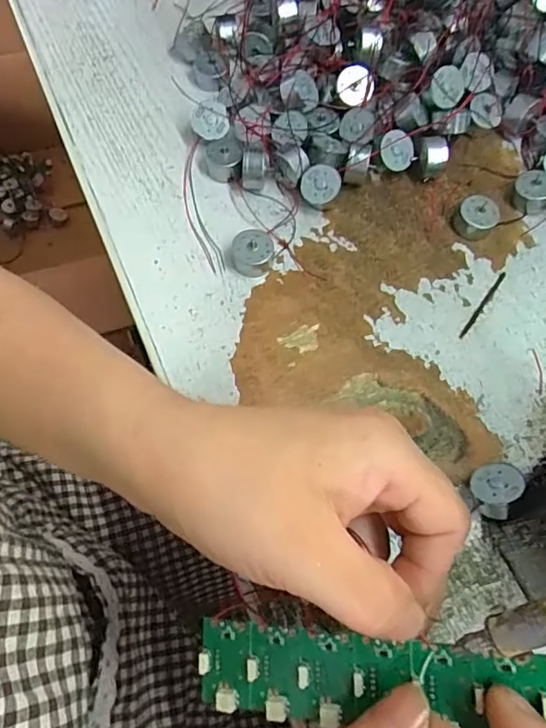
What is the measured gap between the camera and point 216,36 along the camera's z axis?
0.36 m

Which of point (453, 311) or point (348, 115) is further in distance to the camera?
point (348, 115)

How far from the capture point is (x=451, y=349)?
293 mm

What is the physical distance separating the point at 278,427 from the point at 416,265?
182mm

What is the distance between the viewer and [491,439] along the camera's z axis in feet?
0.90

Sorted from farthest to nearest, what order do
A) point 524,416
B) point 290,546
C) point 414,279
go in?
point 414,279
point 524,416
point 290,546

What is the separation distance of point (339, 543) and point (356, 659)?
5.9 cm

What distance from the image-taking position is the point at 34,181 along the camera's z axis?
2.559 ft

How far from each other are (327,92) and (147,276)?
16.7 cm

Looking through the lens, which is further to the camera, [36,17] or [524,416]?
[36,17]

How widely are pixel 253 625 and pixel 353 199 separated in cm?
24.5

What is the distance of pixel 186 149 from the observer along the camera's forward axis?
34.0 cm

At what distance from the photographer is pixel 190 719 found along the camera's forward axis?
0.39 m

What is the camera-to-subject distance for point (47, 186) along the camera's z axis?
784mm

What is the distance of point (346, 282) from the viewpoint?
30.7 cm

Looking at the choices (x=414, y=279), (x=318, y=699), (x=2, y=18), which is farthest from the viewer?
(x=2, y=18)

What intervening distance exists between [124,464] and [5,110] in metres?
0.77

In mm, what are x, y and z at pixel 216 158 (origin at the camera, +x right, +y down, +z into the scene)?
(-34, -124, 324)

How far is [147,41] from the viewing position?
378mm

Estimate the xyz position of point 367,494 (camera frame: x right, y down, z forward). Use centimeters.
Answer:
(3.0, 4.2, 17.1)

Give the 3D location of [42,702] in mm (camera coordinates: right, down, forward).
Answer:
(-89, 131, 207)

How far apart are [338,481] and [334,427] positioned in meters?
0.02

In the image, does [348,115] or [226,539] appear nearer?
[226,539]
